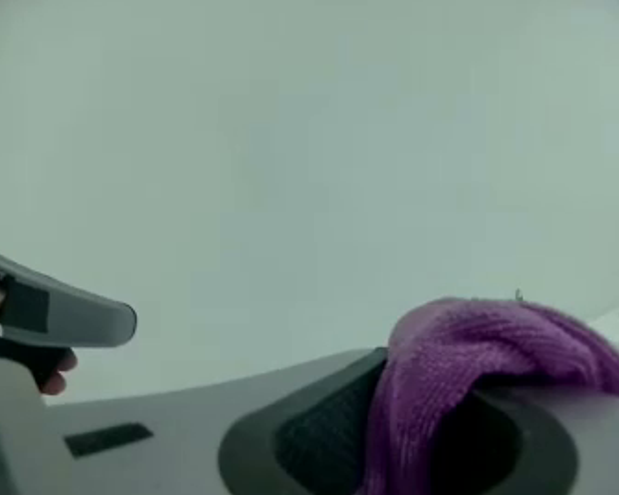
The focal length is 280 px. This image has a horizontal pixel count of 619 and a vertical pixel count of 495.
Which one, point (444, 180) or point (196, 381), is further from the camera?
point (196, 381)

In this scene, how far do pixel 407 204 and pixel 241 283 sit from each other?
20.62 inches

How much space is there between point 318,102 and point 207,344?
0.773m

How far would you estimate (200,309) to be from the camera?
2.757 feet

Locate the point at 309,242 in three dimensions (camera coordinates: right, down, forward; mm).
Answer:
(-1, -12, 790)

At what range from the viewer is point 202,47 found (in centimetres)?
74.1

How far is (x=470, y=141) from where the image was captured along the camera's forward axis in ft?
2.320

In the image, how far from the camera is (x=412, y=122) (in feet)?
2.361

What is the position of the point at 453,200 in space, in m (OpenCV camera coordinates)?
(0.420, -0.137, 0.735)

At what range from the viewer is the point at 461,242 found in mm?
749

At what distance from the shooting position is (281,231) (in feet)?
2.600

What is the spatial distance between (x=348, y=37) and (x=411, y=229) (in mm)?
618

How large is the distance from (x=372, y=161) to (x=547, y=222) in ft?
2.131

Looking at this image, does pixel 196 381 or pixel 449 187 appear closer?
pixel 449 187

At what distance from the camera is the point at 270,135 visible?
762 millimetres

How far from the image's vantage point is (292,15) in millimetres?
705
